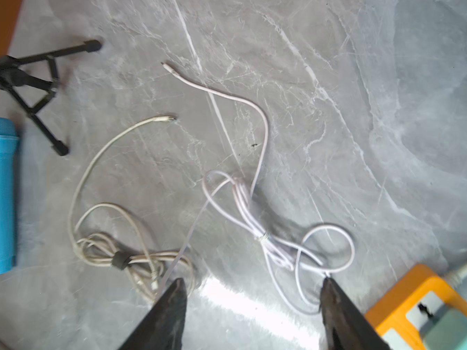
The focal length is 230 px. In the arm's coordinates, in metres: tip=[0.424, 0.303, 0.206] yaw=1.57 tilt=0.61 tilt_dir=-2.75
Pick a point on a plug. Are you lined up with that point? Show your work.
Plug: at (460, 349)
Spot straight below the gripper: (295, 218)
Offset right in the picture ≈ 0.126 m
Offset up in the picture ≈ -0.072 m
Picture right, in the arm's axes = (cos(yaw), sin(yaw)) = (cos(1.57), sin(1.57)) = (0.001, 1.000)
Picture up, in the arm's axes = (-sin(yaw), cos(yaw)) = (-1.000, 0.001)
Move = offset right × picture right + offset up × picture up = 0.126 × (0.001, 1.000) + (-0.072) × (-1.000, 0.001) = (0.072, 0.126) m
Goal = tip + move = (0.424, 0.303) + (0.072, 0.126) = (0.496, 0.429) m
Distance to move = √(0.072² + 0.126²) = 0.145 m
Lined up (within 0.02 m)? 0.145 ≥ 0.02, so no
